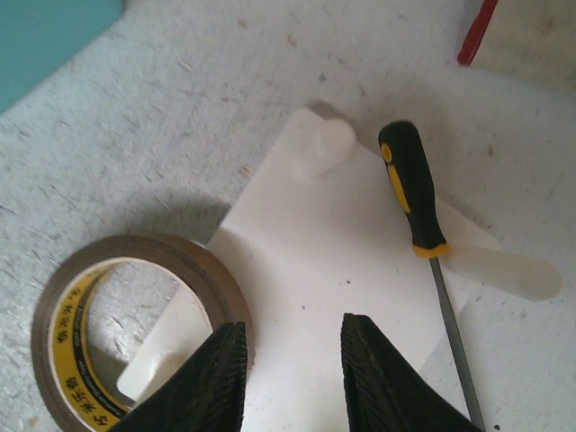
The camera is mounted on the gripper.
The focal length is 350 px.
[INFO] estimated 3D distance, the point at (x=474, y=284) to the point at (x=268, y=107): 5.6 inches
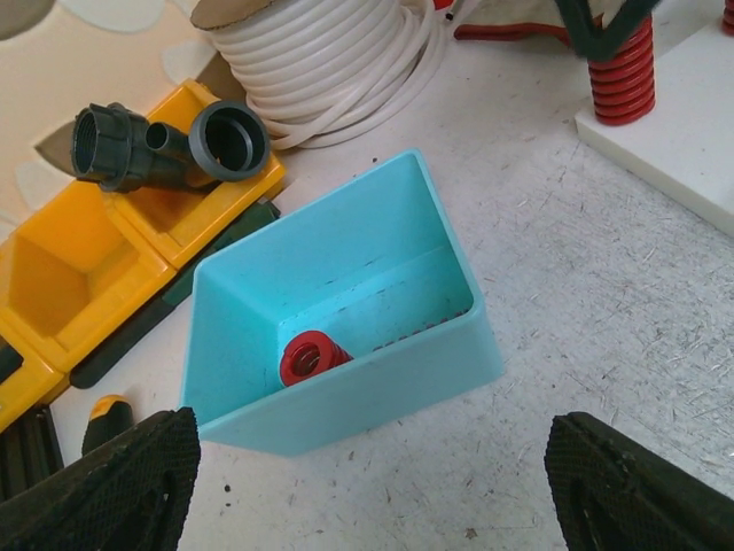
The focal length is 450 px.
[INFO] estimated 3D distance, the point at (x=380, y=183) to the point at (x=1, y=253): 15.2 inches
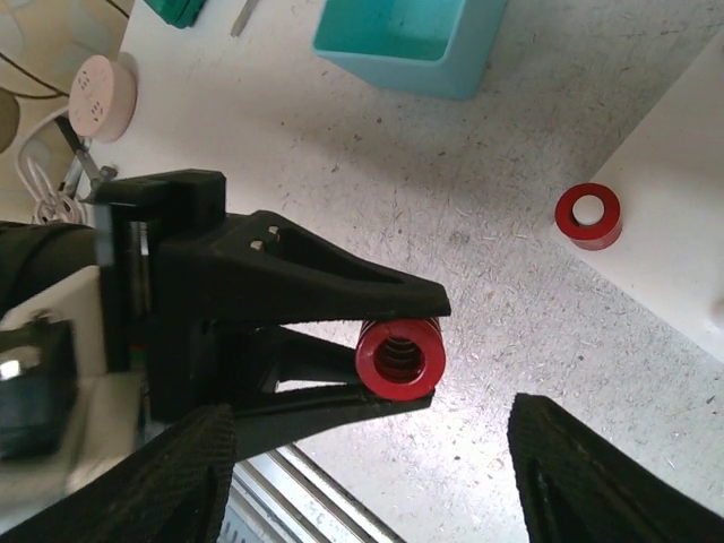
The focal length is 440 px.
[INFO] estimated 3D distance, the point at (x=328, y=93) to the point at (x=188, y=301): 12.2 inches
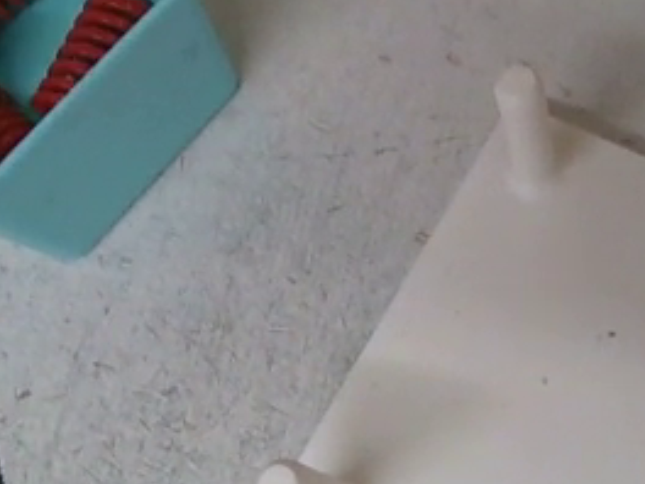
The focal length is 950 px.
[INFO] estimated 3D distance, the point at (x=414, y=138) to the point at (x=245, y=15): 3.6 inches
